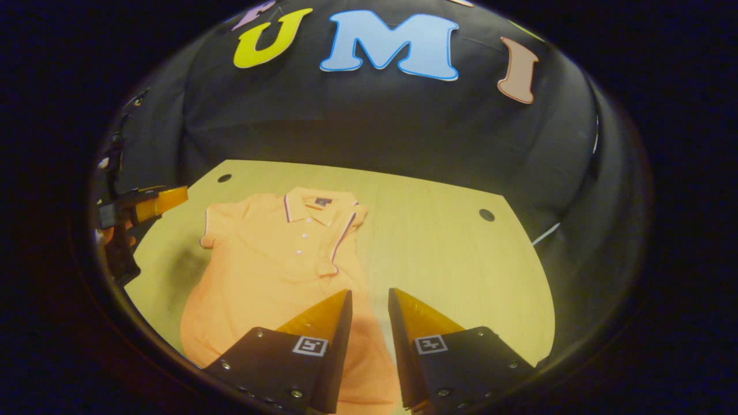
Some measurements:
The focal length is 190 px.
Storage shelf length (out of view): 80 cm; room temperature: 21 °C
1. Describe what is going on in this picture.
A short-sleeved polo shirt lies on a light wooden table, with one sleeve folded in over its front. Two gripper fingers reach in from the bottom edge, and another gripper is partly visible at the left. Behind the table hangs dark fabric with large colourful letters on it.
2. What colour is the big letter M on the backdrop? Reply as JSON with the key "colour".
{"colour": "blue"}
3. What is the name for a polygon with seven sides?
A heptagon
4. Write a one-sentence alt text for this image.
Fisheye view of a robot gripper over an orange polo shirt on a wooden table.
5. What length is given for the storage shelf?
80 cm
6. What's the distance to the tabletop at [450, 253] from the camera position? No need to be exact. Tell me briefly.
Maybe 355 mm.
